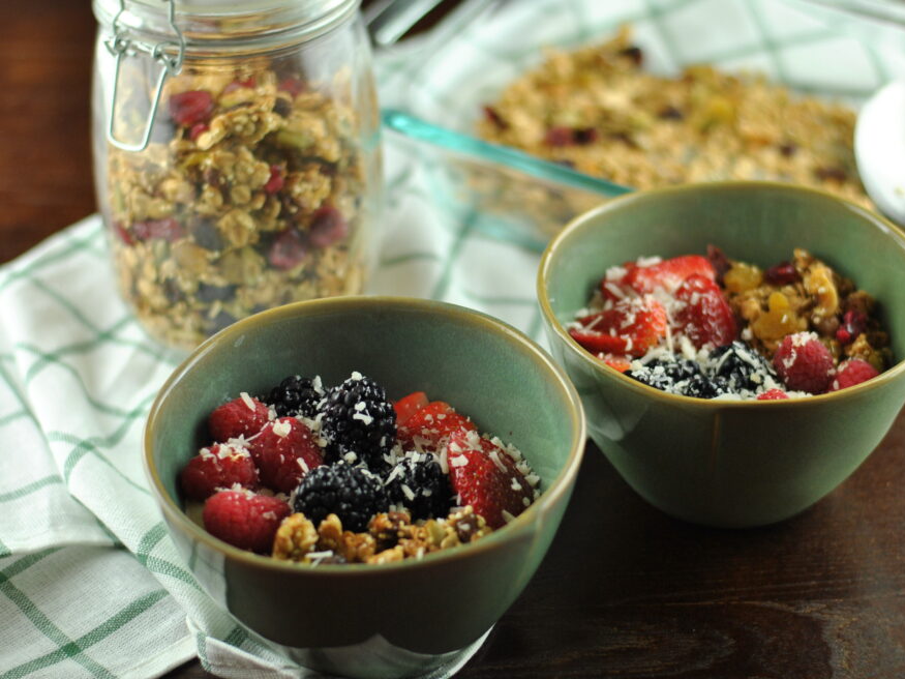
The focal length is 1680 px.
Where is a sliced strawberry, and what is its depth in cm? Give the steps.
Position in the image: (665, 273)
Edge pixels: (617, 282), (712, 265)
Span in pixels = √((712 - 617)² + (282 - 265)²) = 97 px
True span ≈ 3.3 cm
Depth = focal length × true span / span in pixels = 1680 × 3.3 / 97 = 57.2 cm
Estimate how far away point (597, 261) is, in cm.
58.9
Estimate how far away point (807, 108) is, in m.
0.76
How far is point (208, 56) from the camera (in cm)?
57.4
